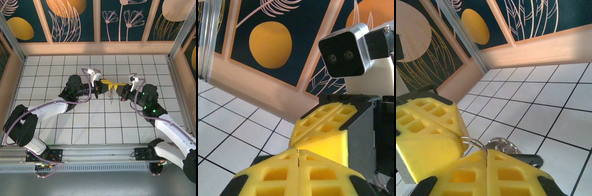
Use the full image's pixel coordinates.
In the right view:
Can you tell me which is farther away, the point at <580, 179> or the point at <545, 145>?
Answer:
The point at <545, 145>
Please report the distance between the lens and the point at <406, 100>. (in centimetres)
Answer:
About 12.8 cm
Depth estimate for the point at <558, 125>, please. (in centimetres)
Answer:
About 41.1 cm
